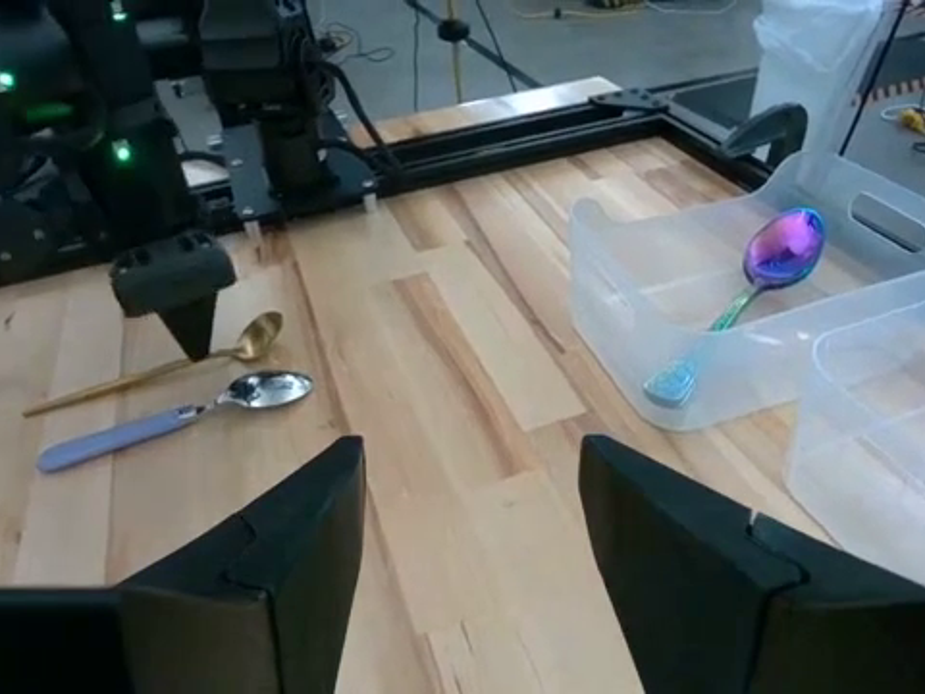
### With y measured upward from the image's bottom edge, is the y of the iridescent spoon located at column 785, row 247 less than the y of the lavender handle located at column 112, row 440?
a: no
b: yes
a

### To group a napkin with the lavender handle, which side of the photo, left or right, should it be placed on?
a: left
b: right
a

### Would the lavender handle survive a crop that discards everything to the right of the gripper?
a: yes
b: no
a

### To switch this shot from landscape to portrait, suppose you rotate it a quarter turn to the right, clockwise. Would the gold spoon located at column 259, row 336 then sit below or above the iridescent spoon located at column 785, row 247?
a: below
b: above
b

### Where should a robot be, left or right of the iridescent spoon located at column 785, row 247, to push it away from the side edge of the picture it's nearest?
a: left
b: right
b

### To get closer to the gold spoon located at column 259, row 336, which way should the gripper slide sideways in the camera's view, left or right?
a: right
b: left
b

